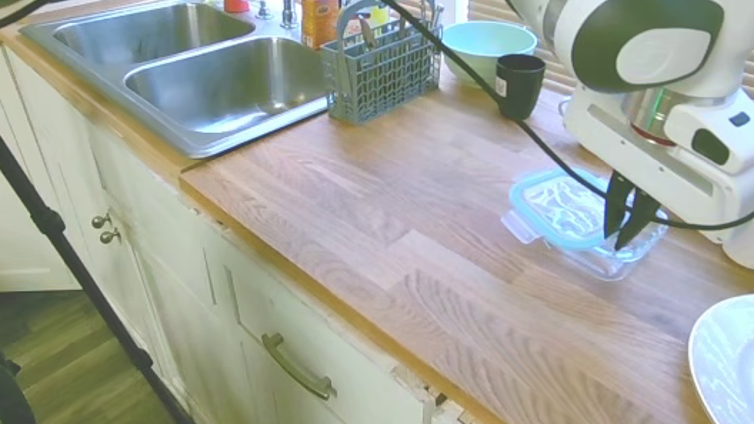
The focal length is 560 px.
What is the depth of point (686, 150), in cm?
46.0
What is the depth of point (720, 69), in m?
0.421
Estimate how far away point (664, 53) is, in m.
0.378
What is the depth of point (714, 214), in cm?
46.7
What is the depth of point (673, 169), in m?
0.490
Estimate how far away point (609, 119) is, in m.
0.541
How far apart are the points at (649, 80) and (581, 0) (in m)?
0.074
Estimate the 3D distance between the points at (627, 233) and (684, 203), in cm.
9.3
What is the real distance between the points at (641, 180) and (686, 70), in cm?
16.2
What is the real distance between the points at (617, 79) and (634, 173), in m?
0.178
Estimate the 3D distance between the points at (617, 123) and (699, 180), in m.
0.090
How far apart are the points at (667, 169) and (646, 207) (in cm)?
6.0
